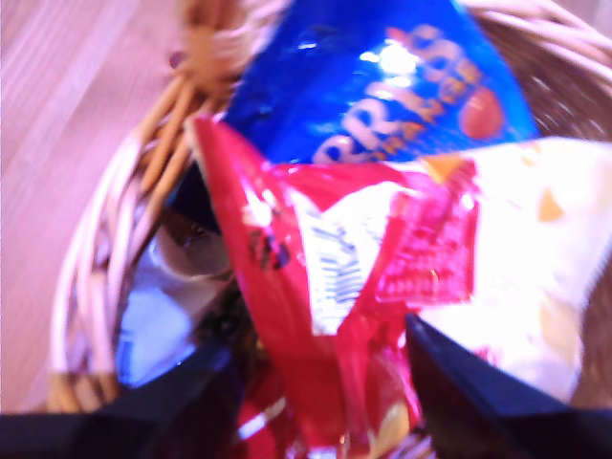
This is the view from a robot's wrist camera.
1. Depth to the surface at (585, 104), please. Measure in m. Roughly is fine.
0.17 metres
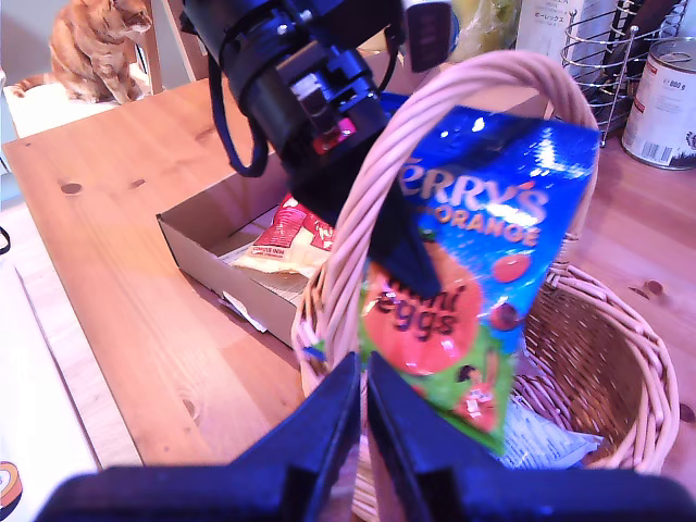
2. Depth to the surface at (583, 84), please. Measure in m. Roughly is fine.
0.64 metres
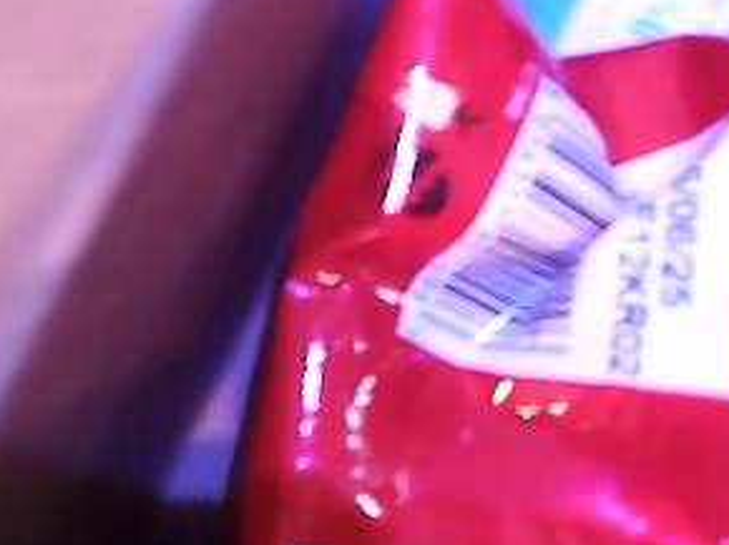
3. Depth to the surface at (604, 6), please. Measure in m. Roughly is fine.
0.16 metres
